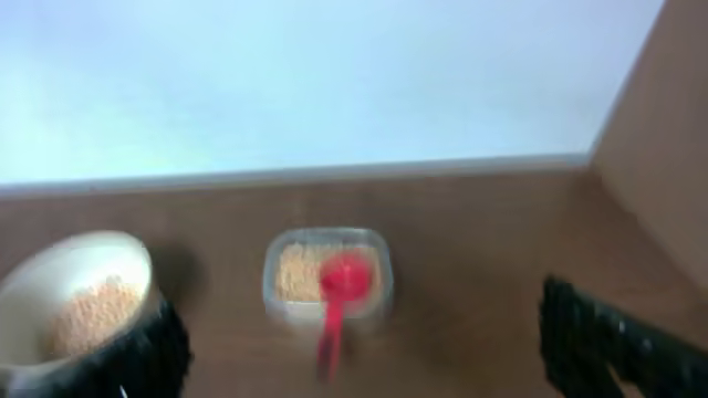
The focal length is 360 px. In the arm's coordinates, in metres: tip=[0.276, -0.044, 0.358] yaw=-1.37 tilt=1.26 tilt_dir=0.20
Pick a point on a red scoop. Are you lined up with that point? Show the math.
Red scoop: at (345, 271)
Where the gripper would land if lowered vertically: below the image
Offset right in the image ≈ -0.005 m
Offset up in the image ≈ 0.231 m
Image right, in the arm's axes = (cos(yaw), sin(yaw)) = (cos(-1.37), sin(-1.37)) = (0.199, -0.980)
Image up, in the arm's axes = (-sin(yaw), cos(yaw)) = (0.980, 0.199)
Move = offset right × image right + offset up × image up = -0.005 × (0.199, -0.980) + 0.231 × (0.980, 0.199) = (0.225, 0.051) m
New position = tip + move = (0.276, -0.044) + (0.225, 0.051) = (0.501, 0.007) m
Distance to move = √(0.225² + 0.051²) = 0.231 m
Lined up (within 0.02 m)? 0.231 ≥ 0.02, so no
